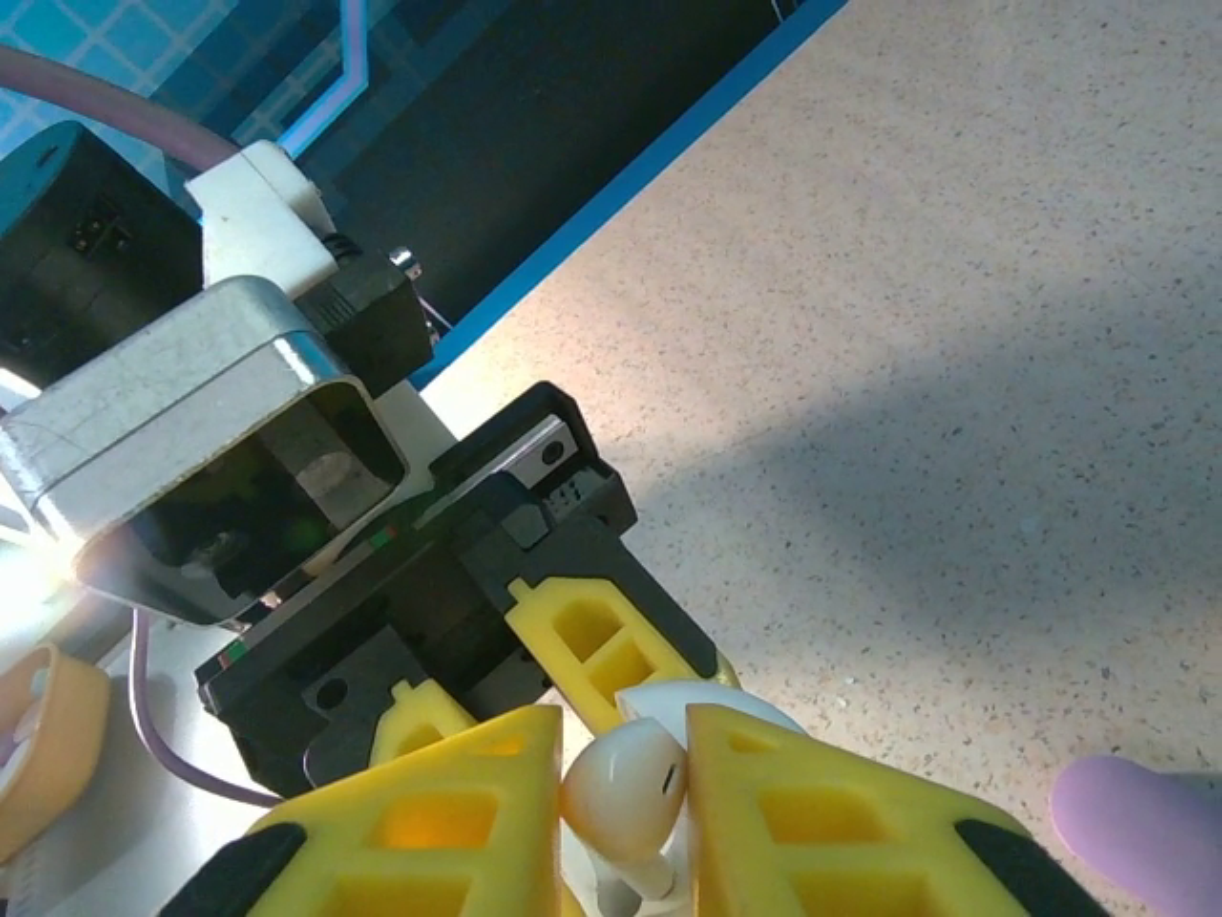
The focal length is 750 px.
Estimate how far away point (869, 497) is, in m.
0.396
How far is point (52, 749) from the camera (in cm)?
63.0
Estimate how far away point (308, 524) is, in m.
0.117
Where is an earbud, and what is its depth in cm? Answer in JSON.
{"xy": [625, 784], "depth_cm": 8.5}
